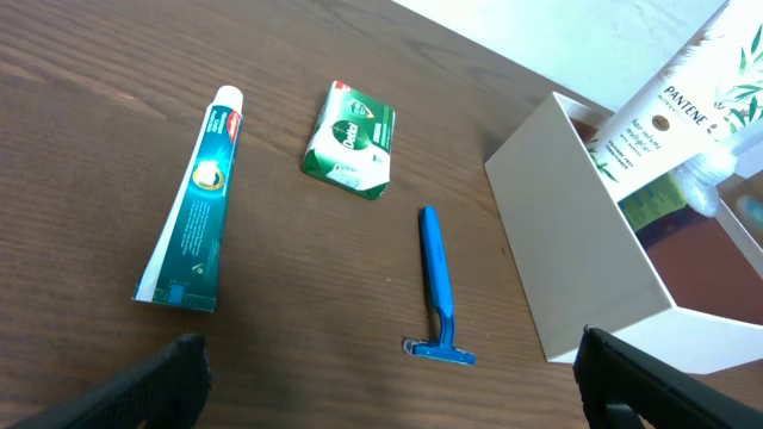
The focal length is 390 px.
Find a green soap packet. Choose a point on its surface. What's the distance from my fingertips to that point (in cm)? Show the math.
Where the fingertips would meet: at (381, 352), depth ~ 9.5 cm
Green soap packet: at (348, 154), depth ~ 25.4 cm
Forward = object depth - fingertip depth = 25.4 - 9.5 = 15.9 cm
Right of the fingertips ~ -2.3 cm
Down from the fingertips ~ -7.4 cm
Total distance = sqrt(forward**2 + right**2 + down**2) = sqrt(15.9**2 + (-2.3)**2 + (-7.4)**2) = 17.7 cm
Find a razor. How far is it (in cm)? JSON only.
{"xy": [438, 350], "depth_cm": 21.7}
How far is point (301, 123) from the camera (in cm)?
29.4
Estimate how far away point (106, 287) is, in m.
0.17
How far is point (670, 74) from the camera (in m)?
0.26
